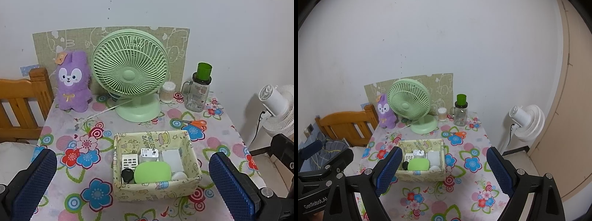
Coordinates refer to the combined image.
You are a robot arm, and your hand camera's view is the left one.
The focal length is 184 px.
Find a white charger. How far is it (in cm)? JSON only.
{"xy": [149, 155], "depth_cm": 45.8}
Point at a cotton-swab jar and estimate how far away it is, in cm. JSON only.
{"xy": [168, 93], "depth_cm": 70.5}
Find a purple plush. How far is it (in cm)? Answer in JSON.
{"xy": [73, 83], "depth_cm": 62.8}
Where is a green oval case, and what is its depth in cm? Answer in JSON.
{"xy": [152, 173], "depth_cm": 42.3}
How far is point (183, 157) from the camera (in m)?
0.467
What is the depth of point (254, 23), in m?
0.626
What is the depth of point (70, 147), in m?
0.547
